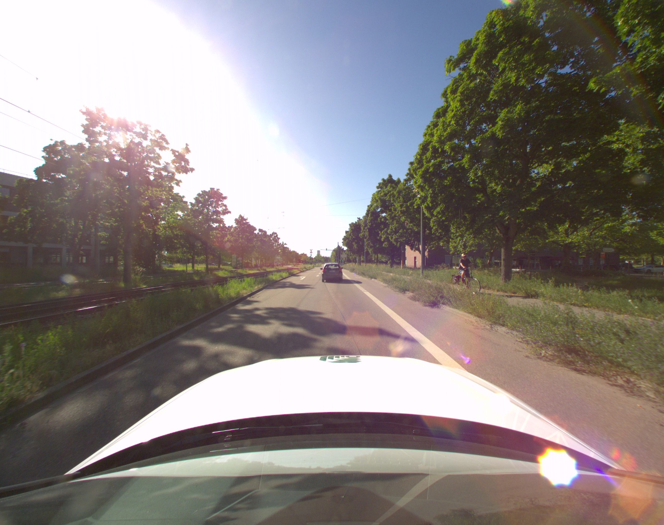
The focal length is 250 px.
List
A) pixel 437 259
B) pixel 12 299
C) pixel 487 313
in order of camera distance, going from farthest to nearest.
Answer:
1. pixel 437 259
2. pixel 12 299
3. pixel 487 313

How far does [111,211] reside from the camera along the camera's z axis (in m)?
16.2

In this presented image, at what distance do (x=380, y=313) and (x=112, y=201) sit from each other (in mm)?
18029

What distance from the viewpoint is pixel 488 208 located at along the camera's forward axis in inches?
470

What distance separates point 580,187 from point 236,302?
12621 millimetres

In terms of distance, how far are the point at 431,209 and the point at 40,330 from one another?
1457cm

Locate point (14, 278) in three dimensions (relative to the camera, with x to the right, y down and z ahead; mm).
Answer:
(-29469, 1565, 22739)

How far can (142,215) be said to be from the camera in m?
20.7

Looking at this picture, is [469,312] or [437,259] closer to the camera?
[469,312]

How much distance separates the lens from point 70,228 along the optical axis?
82.3 ft

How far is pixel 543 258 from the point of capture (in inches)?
2589

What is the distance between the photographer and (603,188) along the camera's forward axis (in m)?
7.86

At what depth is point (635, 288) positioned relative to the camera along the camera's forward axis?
1376 centimetres

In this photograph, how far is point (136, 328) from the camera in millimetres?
5226

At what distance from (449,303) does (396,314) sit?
69.9 inches

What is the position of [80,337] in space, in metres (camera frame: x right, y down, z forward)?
(-4.33, 1.28, 4.20)

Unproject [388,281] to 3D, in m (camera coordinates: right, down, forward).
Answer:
(3.22, 1.26, 15.55)

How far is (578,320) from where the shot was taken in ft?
12.4

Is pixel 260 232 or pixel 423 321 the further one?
pixel 260 232

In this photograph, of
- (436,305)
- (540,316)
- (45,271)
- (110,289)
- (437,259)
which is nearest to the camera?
(540,316)

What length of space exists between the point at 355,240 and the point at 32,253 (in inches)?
2213

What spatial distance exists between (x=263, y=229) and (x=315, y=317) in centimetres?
4849

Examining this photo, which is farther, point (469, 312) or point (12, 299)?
point (12, 299)
